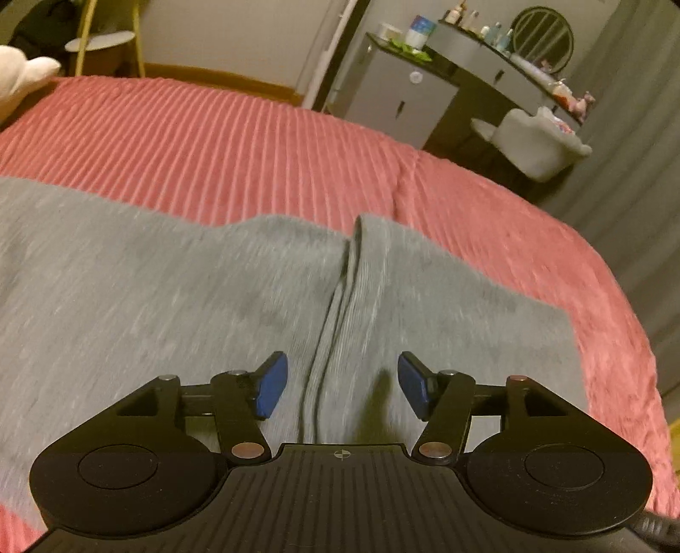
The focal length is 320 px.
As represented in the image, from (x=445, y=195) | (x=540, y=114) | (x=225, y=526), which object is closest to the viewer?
(x=225, y=526)

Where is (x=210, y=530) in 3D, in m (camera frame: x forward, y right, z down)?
(0.038, -0.022, 0.041)

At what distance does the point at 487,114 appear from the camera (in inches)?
51.10

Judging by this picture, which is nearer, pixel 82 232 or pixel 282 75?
pixel 82 232

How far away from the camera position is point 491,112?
128.0 cm

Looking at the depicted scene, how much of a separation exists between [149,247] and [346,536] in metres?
0.20

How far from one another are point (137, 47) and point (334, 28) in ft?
3.37

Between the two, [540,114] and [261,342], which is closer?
[261,342]

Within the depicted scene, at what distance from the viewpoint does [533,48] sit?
1.15 metres

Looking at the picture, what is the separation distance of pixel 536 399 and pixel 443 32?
1604mm

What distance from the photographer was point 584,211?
3.975 feet

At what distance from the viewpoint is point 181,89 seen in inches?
14.20

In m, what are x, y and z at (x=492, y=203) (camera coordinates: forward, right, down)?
(0.500, 0.263, -0.137)

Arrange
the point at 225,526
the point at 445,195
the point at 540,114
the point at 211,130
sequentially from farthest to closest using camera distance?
the point at 540,114 > the point at 445,195 > the point at 211,130 > the point at 225,526

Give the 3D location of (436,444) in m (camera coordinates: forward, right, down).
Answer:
(0.064, 0.022, 0.037)

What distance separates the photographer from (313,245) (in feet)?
0.76

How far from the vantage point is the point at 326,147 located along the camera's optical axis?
15.18 inches

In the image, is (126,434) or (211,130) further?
(211,130)

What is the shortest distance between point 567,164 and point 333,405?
5.242 feet

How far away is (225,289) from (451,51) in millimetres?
1448

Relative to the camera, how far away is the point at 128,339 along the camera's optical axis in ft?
0.48

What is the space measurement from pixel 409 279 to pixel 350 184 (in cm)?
16.3

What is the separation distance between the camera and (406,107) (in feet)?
4.04
